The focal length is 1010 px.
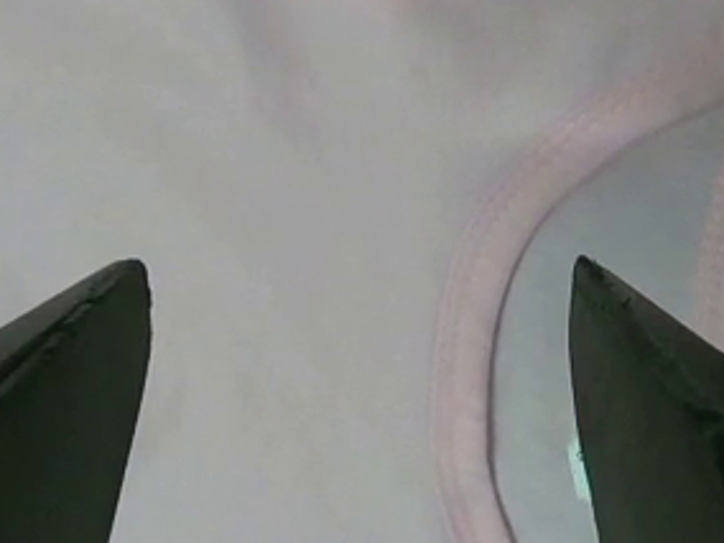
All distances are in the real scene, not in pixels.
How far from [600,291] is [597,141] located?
96 millimetres

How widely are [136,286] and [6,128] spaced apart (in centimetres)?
13.7

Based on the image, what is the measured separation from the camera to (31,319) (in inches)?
4.71

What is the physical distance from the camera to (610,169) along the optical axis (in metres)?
0.220

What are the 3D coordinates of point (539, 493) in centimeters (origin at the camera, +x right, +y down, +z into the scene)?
(4.4, 5.5, 25.6)

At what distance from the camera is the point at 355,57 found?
0.228 meters

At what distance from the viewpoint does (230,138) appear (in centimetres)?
24.5

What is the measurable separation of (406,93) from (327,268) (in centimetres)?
5.0

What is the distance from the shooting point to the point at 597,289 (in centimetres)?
13.2

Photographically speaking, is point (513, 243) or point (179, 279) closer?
point (513, 243)

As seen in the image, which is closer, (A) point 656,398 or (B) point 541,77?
(A) point 656,398

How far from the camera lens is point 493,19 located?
0.215 metres

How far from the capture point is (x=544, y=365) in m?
0.243

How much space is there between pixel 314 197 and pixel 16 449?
14.9cm

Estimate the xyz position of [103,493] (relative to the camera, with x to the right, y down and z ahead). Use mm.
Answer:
(-33, 28, 132)

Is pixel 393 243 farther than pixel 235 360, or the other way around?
pixel 235 360

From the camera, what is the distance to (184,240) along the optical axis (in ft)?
0.854

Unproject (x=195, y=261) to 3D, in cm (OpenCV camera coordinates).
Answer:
(-4.3, -0.3, 26.2)

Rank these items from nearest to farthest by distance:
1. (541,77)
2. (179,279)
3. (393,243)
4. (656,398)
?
(656,398)
(541,77)
(393,243)
(179,279)

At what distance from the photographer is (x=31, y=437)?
105 millimetres

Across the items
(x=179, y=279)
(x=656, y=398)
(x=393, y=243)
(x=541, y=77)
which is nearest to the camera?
(x=656, y=398)

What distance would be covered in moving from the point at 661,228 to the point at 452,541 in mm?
102

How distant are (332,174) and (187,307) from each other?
0.057 m
